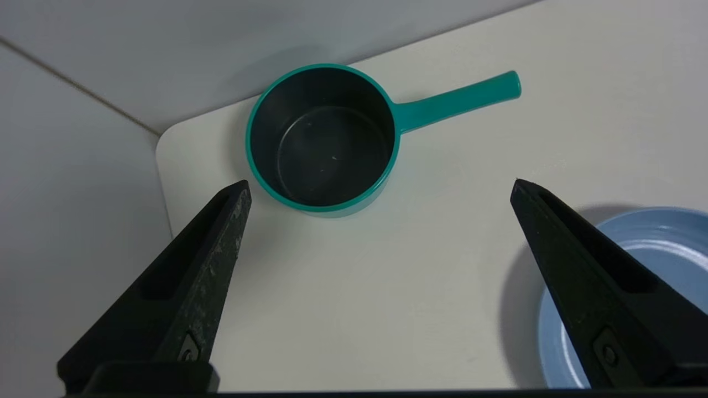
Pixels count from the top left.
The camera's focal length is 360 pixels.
nearest to cam (pixel (419, 118)|pixel (581, 126)): Pixel (419, 118).
nearest to cam (pixel (448, 93)|pixel (503, 158)): Pixel (448, 93).
the small teal saucepan at (323, 138) distance to camera: 0.33 m.
pixel (353, 27) z-depth: 0.30 m.
pixel (676, 123) camera distance: 0.31 m.
